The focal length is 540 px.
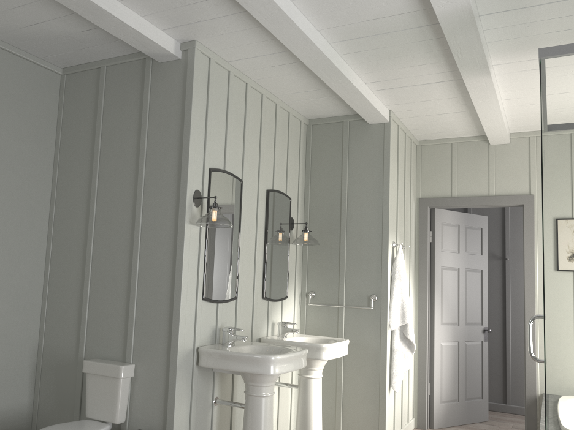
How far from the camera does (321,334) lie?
15.2ft

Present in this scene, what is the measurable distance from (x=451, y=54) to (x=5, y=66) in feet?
9.37

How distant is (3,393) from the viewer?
11.0 feet

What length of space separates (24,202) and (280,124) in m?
2.03

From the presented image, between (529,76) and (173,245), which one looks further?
(529,76)

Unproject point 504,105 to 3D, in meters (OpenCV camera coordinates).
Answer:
(1.72, -0.87, 4.42)

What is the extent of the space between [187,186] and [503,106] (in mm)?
2715

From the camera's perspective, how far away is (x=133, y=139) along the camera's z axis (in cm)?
347

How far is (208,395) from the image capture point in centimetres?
340

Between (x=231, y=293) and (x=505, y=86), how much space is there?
8.04 feet

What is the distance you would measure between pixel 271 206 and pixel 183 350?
1452 millimetres

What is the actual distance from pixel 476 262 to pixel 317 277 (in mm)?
1948

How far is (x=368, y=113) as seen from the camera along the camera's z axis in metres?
4.39

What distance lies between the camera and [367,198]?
460cm

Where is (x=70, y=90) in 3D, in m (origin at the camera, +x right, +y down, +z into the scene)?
(-1.54, -0.89, 3.79)

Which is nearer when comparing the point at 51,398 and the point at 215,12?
the point at 215,12

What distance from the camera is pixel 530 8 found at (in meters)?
2.90

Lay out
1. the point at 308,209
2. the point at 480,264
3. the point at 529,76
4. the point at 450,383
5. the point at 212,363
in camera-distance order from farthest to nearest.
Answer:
1. the point at 480,264
2. the point at 450,383
3. the point at 308,209
4. the point at 529,76
5. the point at 212,363

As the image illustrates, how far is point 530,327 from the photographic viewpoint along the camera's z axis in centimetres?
263

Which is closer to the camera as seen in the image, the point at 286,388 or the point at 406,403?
the point at 286,388

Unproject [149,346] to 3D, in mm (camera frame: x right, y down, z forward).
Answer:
(-825, 792, 3210)

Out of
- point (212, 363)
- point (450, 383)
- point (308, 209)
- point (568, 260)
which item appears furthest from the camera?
point (450, 383)

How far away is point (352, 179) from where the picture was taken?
15.4 ft
